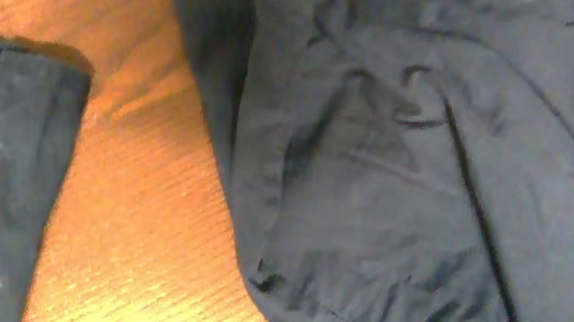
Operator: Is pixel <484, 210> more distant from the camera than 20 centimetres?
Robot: yes
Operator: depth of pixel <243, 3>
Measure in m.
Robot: About 0.277 metres from the camera.
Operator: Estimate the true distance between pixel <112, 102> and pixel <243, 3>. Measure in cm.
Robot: roughly 9.3 centimetres
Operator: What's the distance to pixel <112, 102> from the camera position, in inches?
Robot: That's 10.7 inches.
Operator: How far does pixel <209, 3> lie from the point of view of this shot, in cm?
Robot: 28.0 centimetres or so.
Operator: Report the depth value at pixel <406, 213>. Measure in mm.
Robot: Somewhere near 266 millimetres.
